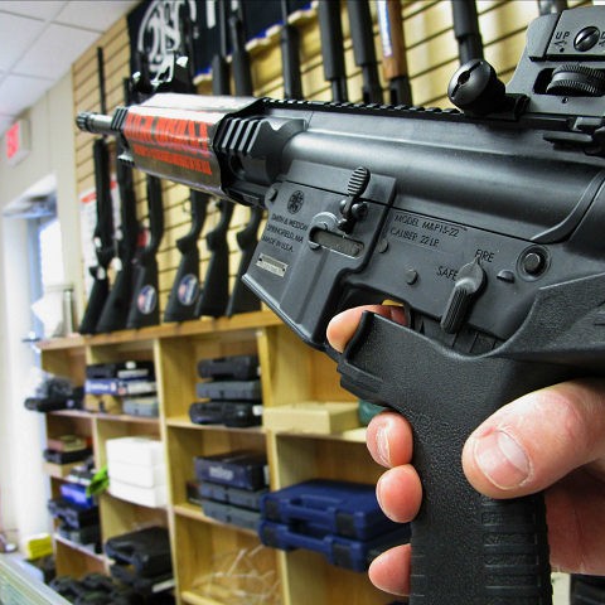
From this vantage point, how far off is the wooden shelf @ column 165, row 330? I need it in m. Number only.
3.04
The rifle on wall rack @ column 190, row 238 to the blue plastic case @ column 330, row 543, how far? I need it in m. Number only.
1.17
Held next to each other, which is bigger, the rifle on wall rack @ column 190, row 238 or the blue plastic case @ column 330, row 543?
rifle on wall rack
